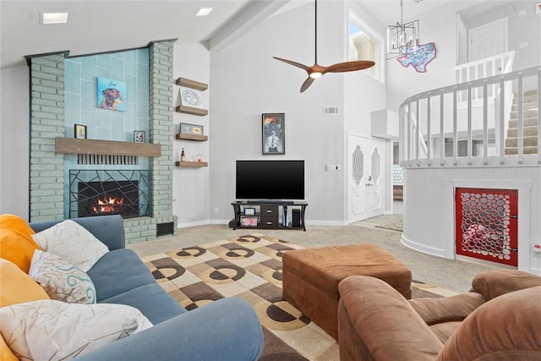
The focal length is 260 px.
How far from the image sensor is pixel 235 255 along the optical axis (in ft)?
10.5

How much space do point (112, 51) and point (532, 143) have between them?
6.35 metres

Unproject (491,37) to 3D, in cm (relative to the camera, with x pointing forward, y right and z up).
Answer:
(615, 518, 335)

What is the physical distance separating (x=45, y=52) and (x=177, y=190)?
2.70m

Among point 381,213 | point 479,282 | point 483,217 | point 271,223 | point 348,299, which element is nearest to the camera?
point 348,299

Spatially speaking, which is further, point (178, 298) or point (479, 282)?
point (178, 298)

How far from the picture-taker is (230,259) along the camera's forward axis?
3066 mm

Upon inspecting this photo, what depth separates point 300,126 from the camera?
5375mm

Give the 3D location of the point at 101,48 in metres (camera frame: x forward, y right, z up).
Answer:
(3.82, -2.46, 1.92)

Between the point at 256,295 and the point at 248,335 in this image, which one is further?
the point at 256,295

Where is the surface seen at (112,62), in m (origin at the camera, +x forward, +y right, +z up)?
(4.15, -2.49, 1.86)

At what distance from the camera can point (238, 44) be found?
544 centimetres

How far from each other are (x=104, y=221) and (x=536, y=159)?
4.09 meters

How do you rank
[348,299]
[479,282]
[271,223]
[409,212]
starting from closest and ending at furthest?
[348,299], [479,282], [409,212], [271,223]

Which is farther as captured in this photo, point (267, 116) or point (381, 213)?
point (381, 213)

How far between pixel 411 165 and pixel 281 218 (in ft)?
7.84

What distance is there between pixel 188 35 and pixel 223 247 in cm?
373

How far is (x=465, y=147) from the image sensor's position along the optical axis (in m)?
7.18

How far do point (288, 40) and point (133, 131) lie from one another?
3.55 metres

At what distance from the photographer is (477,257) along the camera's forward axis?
304 cm

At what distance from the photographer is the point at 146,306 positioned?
1.26 metres

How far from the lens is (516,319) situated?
46cm

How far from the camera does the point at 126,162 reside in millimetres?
4234
